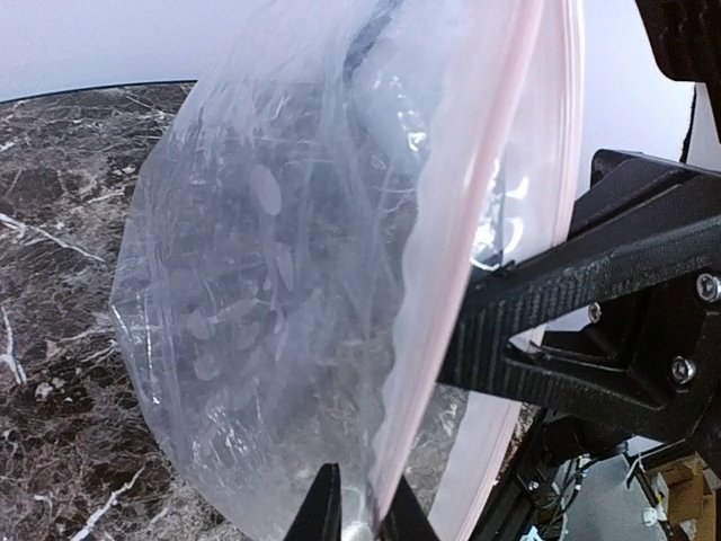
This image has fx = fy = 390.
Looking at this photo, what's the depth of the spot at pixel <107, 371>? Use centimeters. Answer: 26.0 centimeters
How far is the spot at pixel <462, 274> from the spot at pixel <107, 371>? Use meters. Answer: 0.298 meters
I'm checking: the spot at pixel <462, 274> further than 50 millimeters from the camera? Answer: yes
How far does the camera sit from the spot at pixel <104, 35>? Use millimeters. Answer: 375 millimeters
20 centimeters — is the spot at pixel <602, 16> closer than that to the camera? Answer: no
